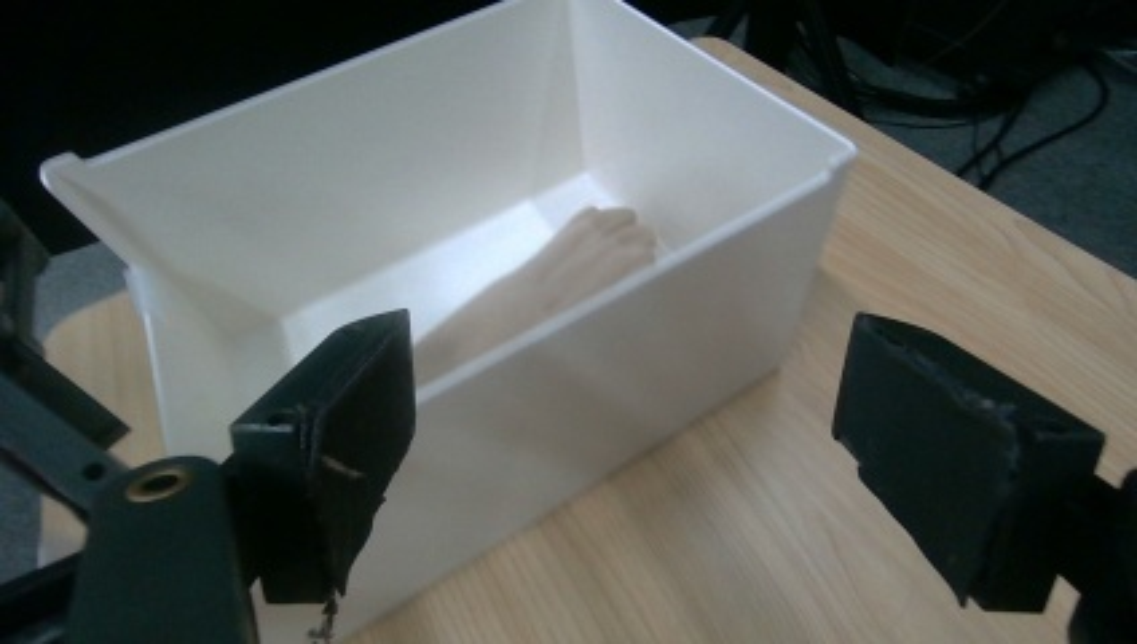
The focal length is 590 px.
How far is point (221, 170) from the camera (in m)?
0.304
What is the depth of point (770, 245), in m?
0.221
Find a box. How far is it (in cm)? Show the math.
Location: (644, 334)
Endpoints: (161, 415), (802, 114)
Apparent size = √((802 - 161)² + (415 - 114)²) = 708 px
Real size ≈ 28.5 cm
Depth = focal length · real size / apparent size = 590 · 28.5 / 708 = 23.8 cm
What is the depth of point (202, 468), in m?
0.063
